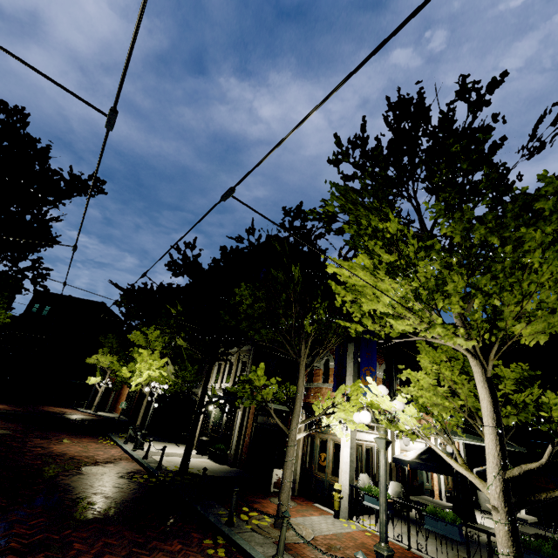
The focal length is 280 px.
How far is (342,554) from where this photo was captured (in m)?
6.81

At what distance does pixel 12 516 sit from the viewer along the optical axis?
6.12 m

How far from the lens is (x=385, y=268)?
15.0 feet

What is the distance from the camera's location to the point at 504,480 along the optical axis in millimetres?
4367

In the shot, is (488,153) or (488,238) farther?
(488,153)

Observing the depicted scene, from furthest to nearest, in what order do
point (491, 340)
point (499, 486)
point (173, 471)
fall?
point (173, 471), point (491, 340), point (499, 486)

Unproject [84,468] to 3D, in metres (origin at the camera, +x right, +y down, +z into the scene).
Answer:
(-7.31, 7.11, 10.46)

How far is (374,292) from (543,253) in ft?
9.30

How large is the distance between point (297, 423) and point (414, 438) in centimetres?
384

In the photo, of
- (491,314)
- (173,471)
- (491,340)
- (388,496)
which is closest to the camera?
(491,340)

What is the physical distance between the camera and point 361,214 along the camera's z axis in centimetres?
669

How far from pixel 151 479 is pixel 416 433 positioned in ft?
33.0

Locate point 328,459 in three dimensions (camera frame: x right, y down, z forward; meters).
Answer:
(1.94, 7.12, 10.98)

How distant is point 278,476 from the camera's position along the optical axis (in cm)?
1153

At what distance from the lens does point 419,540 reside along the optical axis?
8617 millimetres

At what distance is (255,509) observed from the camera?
6.83 meters

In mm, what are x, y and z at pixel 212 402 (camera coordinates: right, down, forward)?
(-3056, 5652, 12781)

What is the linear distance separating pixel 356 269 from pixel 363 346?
6.90m

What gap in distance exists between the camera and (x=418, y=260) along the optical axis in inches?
192

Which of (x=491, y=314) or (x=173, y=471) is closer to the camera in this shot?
(x=491, y=314)

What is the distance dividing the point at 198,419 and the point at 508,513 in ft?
35.5

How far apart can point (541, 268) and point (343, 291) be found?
3815 mm

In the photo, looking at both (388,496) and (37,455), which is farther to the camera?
(37,455)
